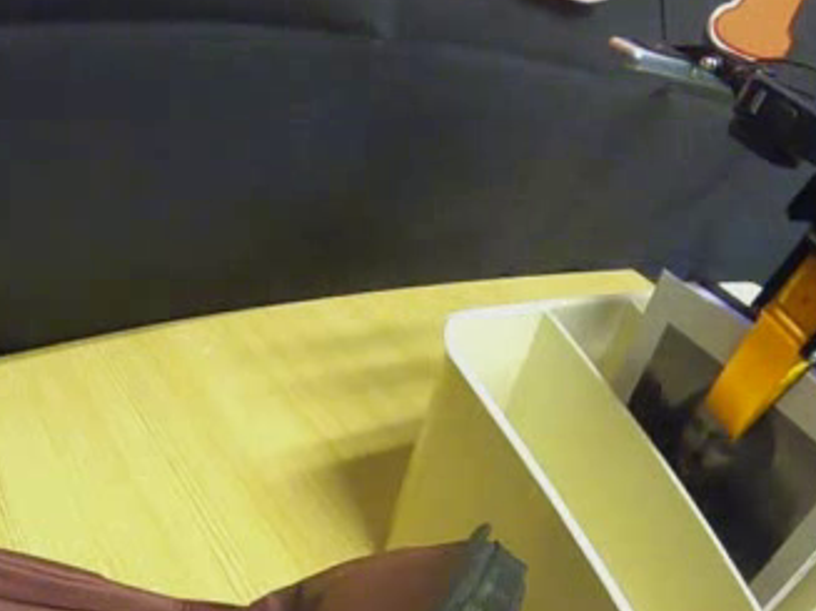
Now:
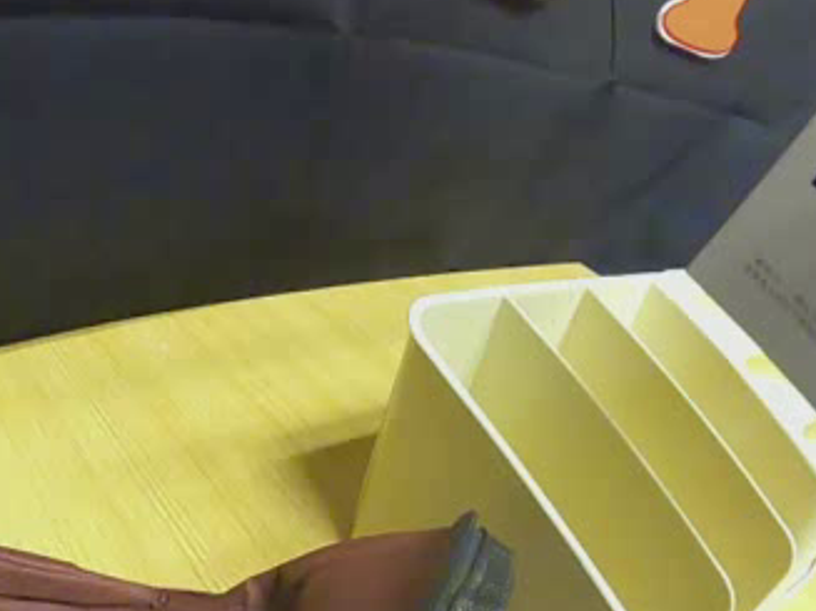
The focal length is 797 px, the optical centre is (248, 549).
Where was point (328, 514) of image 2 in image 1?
[364, 526]
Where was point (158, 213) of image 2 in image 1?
[202, 218]
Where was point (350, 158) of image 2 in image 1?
[396, 164]
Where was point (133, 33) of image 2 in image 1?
[172, 40]
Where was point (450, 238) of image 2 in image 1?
[498, 244]
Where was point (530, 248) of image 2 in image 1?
[581, 254]
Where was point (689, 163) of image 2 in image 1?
[743, 170]
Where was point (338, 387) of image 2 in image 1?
[380, 395]
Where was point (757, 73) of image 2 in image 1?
[812, 80]
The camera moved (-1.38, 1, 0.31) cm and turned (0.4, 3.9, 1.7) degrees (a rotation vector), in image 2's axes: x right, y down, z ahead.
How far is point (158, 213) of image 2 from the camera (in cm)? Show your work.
In image 1: (202, 218)
Lens distortion: too large to triangulate
Depth: about 56.5 cm
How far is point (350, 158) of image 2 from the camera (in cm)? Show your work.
In image 1: (396, 164)
Lens distortion: too large to triangulate
Depth: about 59.0 cm
